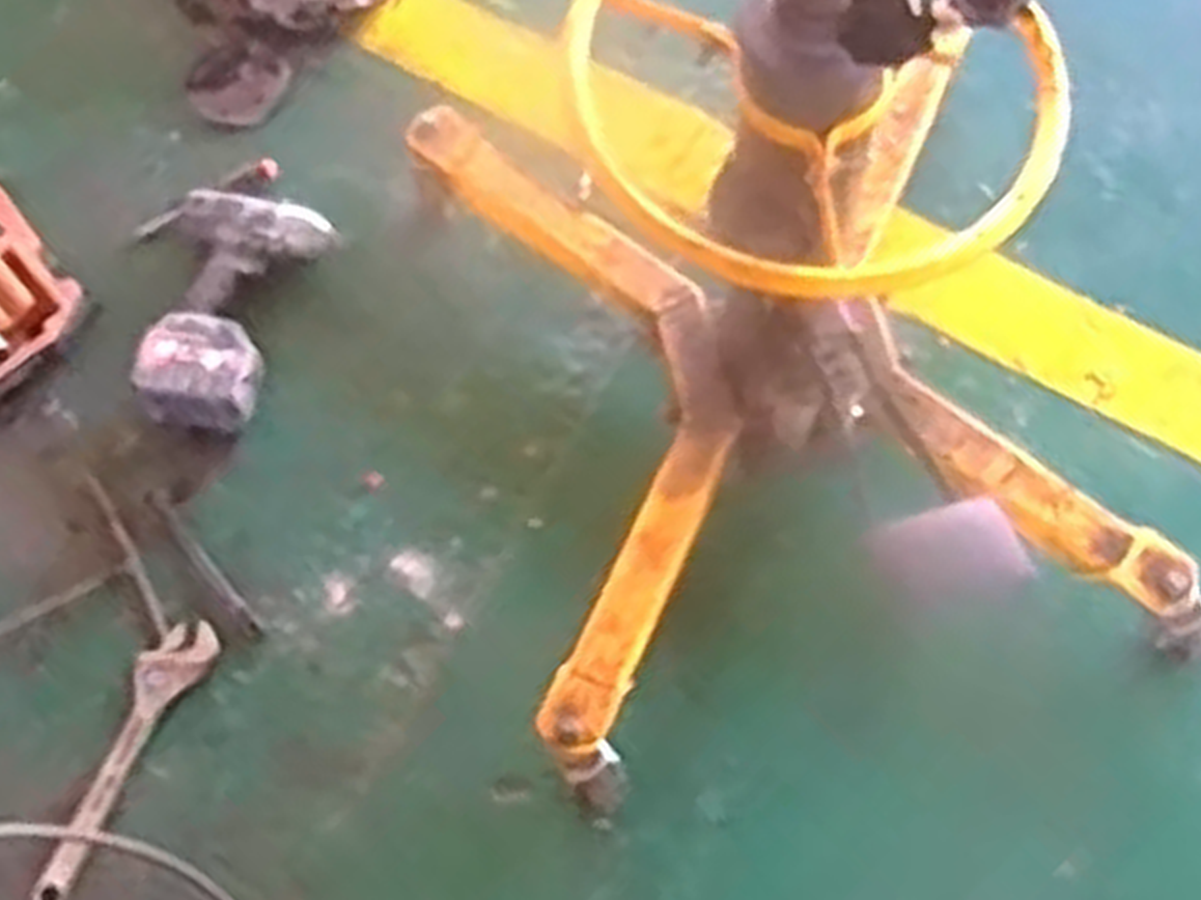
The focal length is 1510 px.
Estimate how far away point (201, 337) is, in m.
1.52
